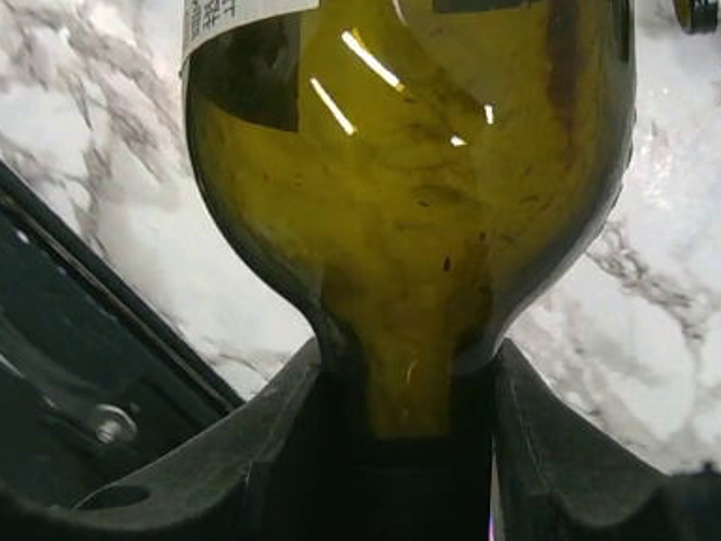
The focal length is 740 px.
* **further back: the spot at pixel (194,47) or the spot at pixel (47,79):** the spot at pixel (47,79)
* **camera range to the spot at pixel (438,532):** 4 inches
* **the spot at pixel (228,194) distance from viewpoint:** 4 inches
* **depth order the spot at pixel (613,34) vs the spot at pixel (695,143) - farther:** the spot at pixel (695,143)
